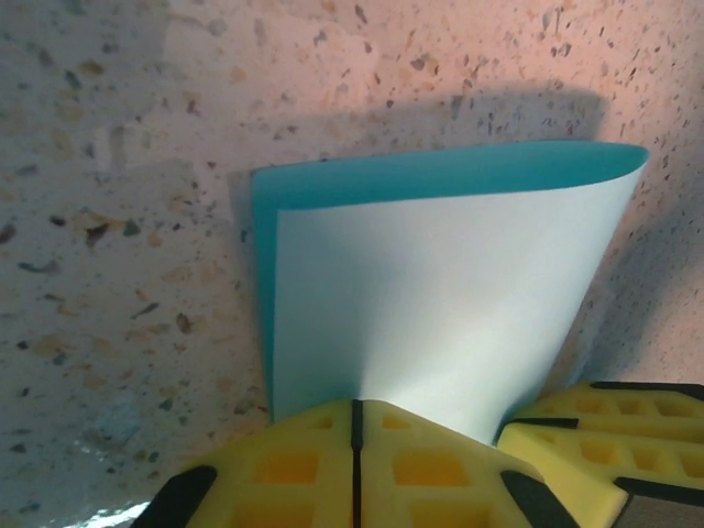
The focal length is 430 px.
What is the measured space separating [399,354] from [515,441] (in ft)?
0.226

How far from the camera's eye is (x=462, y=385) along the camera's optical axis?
4.51 inches

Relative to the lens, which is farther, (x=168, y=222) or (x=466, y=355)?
(x=466, y=355)

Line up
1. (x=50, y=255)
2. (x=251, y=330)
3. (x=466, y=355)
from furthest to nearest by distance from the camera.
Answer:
(x=466, y=355) > (x=251, y=330) > (x=50, y=255)

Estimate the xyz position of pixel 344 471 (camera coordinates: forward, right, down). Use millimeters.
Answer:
(63, -1, 31)

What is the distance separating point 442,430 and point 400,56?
6.4 centimetres

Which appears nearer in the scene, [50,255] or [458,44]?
[50,255]

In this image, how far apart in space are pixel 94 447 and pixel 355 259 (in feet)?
0.168

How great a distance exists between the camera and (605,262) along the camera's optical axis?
0.141m

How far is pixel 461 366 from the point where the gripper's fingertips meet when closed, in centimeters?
3.2

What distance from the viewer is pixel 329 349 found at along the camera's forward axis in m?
0.083

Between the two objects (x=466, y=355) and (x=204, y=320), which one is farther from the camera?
(x=466, y=355)

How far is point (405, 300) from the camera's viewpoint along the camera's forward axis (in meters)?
0.087

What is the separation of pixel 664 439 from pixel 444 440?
9.8 centimetres

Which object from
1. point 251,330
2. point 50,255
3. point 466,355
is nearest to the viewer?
point 50,255

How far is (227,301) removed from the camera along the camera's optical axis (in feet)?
0.227

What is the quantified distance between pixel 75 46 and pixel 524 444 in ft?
0.472

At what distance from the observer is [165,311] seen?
0.210 feet

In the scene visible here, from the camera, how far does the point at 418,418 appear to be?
0.079 m

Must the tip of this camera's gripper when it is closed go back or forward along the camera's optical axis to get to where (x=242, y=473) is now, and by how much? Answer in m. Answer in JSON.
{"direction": "back", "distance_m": 0.031}

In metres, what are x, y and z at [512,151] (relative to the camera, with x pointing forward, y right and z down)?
(0.091, 0.034, -0.024)

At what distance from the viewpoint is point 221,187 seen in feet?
0.202

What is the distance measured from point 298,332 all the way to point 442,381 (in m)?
0.048

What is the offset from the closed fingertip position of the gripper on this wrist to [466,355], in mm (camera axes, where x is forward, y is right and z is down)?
(15, 28, -11)

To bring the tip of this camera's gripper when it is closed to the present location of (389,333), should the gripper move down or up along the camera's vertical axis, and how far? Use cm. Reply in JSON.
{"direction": "up", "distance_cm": 2.0}

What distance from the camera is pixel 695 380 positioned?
0.288m

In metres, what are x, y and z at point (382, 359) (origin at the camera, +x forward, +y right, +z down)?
(0.092, 0.006, 0.020)
